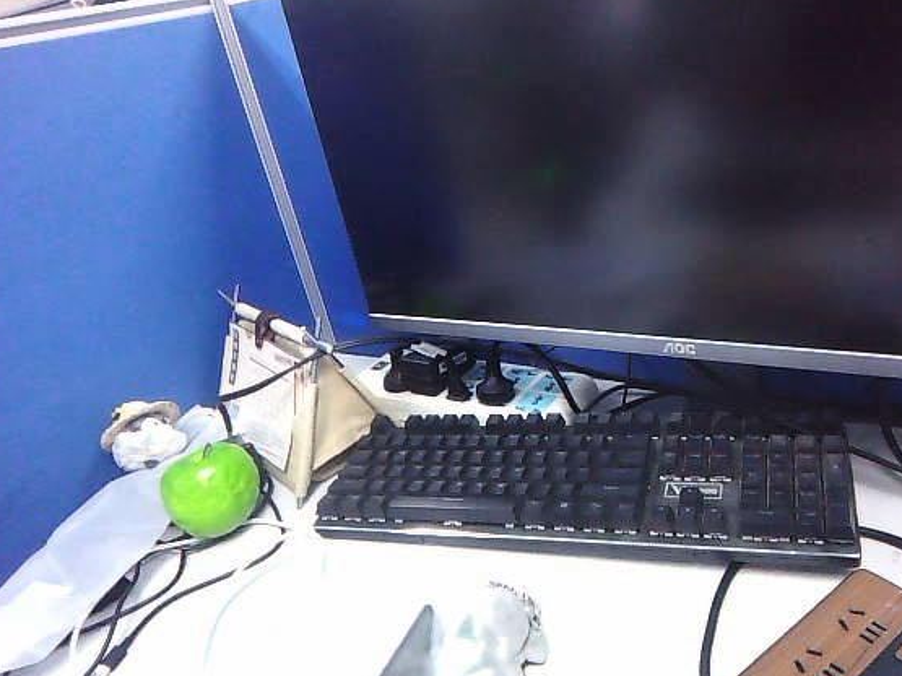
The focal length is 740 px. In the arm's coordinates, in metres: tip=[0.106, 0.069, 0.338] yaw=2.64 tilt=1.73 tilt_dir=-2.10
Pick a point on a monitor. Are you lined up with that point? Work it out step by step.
Monitor: at (720, 147)
Spot straight below the gripper: below the image
Offset right in the image ≈ 0.128 m
Offset up in the image ≈ 0.399 m
Image right, in the arm's axes = (cos(yaw), sin(yaw)) = (cos(2.64), sin(2.64)) = (-0.877, 0.481)
Image up, in the arm's axes = (-sin(yaw), cos(yaw)) = (-0.481, -0.877)
Move = offset right × image right + offset up × image up = 0.128 × (-0.877, 0.481) + 0.399 × (-0.481, -0.877) = (-0.304, -0.288) m
Goal = tip + move = (0.106, 0.069) + (-0.304, -0.288) = (-0.198, -0.219) m
Distance to move = √((-0.304)² + (-0.288)²) = 0.419 m
Lined up (within 0.02 m)? 0.419 ≥ 0.02, so no
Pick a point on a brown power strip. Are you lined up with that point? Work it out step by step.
Brown power strip: at (868, 654)
Spot straight below the gripper: below the image
Offset right in the image ≈ 0.155 m
Offset up in the image ≈ 0.244 m
Image right, in the arm's axes = (cos(yaw), sin(yaw)) = (cos(2.64), sin(2.64)) = (-0.877, 0.481)
Image up, in the arm's axes = (-sin(yaw), cos(yaw)) = (-0.481, -0.877)
Move = offset right × image right + offset up × image up = 0.155 × (-0.877, 0.481) + 0.244 × (-0.481, -0.877) = (-0.253, -0.139) m
Goal = tip + move = (0.106, 0.069) + (-0.253, -0.139) = (-0.147, -0.070) m
Distance to move = √((-0.253)² + (-0.139)²) = 0.289 m
Lined up (within 0.02 m)? 0.289 ≥ 0.02, so no
